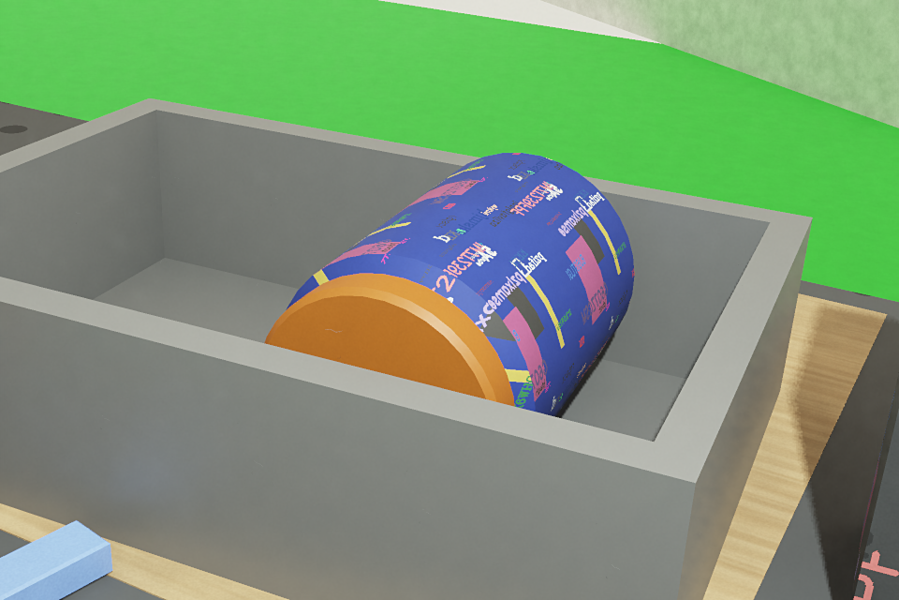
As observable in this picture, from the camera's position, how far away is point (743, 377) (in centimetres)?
33.7

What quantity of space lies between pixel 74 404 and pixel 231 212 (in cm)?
19.7

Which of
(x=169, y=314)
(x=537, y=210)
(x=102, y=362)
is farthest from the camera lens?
(x=169, y=314)

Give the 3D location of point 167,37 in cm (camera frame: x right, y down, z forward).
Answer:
(-109.5, -101.5, 466.9)

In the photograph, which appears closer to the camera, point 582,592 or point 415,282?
point 582,592

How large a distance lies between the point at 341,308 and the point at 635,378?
0.17 metres

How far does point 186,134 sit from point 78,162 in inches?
2.25

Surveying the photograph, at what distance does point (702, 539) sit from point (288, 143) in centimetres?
27.0

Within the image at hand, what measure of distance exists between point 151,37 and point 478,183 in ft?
14.81

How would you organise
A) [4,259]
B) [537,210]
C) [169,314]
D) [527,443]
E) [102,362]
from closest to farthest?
[527,443] → [102,362] → [537,210] → [4,259] → [169,314]

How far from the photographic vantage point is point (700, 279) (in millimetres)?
467

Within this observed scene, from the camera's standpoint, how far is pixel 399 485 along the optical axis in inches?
12.68

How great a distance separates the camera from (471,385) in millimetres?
342

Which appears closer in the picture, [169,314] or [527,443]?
[527,443]

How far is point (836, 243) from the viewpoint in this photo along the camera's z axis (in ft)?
9.97

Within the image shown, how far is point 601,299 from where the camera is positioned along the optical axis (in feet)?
1.37

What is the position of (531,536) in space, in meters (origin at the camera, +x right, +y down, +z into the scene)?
(0.021, 0.061, 0.311)

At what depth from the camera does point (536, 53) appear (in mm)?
4723

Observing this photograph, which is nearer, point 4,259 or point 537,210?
point 537,210

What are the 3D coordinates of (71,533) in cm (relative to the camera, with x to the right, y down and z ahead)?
(-11.3, 7.0, 36.0)

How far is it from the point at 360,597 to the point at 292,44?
14.751ft

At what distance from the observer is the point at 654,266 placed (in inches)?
18.60

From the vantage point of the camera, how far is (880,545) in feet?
1.08
